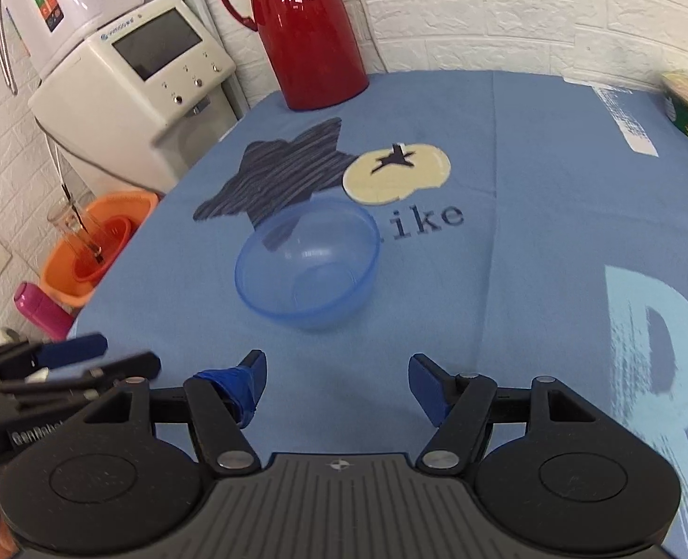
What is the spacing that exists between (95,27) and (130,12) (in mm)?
80

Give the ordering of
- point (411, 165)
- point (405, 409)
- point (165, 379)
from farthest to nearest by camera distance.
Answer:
1. point (411, 165)
2. point (165, 379)
3. point (405, 409)

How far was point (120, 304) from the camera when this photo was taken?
32.1 centimetres

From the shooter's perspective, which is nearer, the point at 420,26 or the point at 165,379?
the point at 165,379

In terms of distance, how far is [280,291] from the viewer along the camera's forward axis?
10.48 inches

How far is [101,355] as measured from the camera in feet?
0.686

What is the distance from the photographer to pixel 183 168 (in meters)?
0.573

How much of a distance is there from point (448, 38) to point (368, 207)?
34.7cm

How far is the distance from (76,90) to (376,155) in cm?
54.6

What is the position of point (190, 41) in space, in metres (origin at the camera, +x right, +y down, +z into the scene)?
(-0.271, -0.417, 0.466)

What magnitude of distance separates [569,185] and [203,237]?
0.359 metres

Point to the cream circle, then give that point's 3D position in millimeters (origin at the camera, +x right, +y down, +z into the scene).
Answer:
(396,174), at (50, -99, 319)

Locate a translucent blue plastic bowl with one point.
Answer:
(307, 263)

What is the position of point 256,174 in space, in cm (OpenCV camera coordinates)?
(-10.3, -12.4, 39.1)

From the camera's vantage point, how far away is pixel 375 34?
1.481ft

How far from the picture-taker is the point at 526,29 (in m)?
0.354

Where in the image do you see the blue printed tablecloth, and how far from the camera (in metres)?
[520, 248], 0.233 metres

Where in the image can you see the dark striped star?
[281, 173]

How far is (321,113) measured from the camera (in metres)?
0.451

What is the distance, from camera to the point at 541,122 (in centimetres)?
32.0
